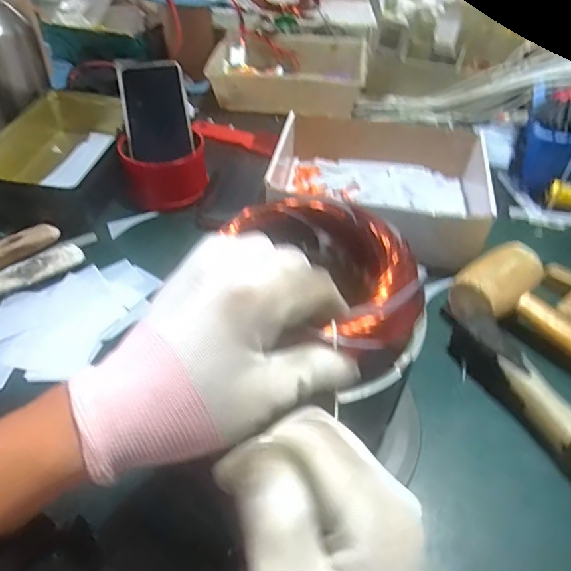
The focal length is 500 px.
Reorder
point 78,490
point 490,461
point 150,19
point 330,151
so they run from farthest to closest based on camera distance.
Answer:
point 150,19 → point 330,151 → point 490,461 → point 78,490

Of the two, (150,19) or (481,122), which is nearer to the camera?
(481,122)

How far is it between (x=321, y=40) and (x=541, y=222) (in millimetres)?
510

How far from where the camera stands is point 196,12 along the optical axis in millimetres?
839

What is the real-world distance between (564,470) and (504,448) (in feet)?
0.151

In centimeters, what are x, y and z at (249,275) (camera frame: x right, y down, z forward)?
(-1.8, -0.5, 24.6)

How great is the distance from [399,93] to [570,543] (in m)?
0.689

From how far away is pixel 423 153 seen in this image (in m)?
0.670

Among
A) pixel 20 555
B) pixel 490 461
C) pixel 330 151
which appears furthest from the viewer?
pixel 330 151

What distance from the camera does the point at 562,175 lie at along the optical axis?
633 mm

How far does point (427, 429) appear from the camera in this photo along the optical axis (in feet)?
1.424

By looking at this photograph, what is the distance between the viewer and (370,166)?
0.671 metres

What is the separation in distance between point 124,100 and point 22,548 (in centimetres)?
55.1

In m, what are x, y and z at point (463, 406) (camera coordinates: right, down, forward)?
(0.157, 0.107, 0.444)

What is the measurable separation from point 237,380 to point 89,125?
0.663 m

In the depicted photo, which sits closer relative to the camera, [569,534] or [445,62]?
[569,534]

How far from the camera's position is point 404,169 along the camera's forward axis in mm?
668

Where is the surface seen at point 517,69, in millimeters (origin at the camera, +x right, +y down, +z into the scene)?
(350, -326, 756)

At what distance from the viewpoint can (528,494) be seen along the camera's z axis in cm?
39.8

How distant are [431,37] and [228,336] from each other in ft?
2.527

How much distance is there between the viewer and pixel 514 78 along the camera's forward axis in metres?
0.759

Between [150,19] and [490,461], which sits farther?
[150,19]

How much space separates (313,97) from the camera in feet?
2.652
